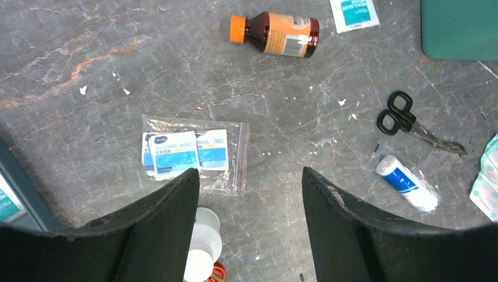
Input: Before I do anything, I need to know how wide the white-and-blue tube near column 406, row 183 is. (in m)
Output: 0.030m
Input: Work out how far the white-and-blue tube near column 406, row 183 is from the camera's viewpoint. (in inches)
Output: 12.4in
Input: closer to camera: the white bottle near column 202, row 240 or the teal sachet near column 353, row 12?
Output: the white bottle
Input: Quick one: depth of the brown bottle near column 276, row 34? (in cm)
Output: 27.7cm
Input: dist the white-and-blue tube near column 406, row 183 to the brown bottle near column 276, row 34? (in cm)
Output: 24.0cm
